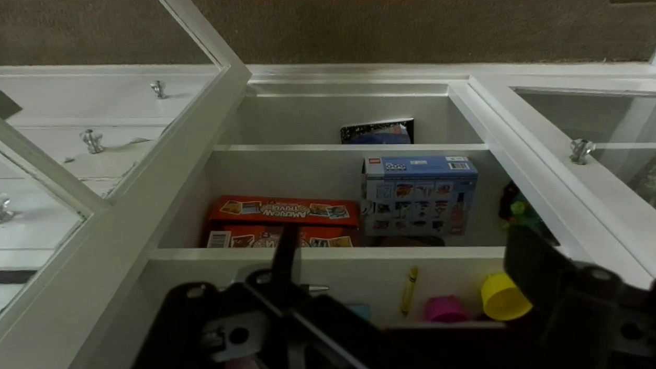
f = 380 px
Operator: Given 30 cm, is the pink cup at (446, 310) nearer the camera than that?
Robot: No
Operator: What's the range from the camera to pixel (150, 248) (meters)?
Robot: 0.434 m
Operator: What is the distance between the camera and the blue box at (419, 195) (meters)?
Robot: 0.700 m
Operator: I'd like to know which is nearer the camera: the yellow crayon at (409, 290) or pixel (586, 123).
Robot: The yellow crayon at (409, 290)
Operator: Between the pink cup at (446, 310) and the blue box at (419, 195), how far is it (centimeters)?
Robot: 26.5 cm
